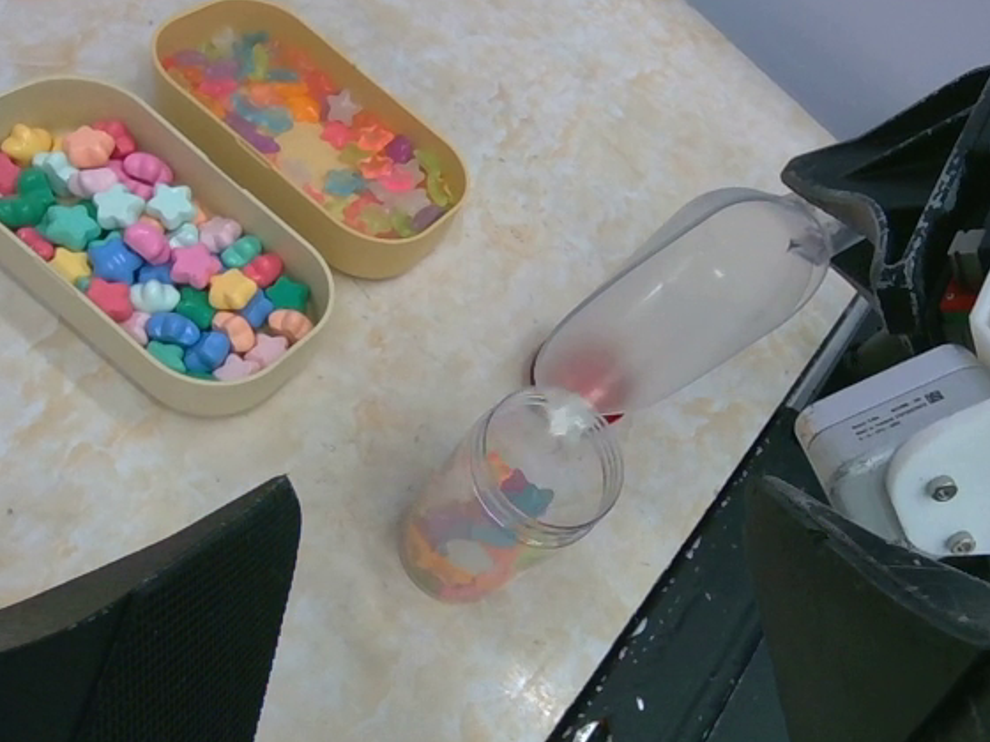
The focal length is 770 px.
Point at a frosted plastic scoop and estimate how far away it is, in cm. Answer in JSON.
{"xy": [725, 272], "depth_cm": 28.2}
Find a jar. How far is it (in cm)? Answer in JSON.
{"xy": [527, 484], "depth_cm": 30.6}
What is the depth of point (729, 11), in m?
0.78
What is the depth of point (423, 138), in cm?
46.7
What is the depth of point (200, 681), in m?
0.10
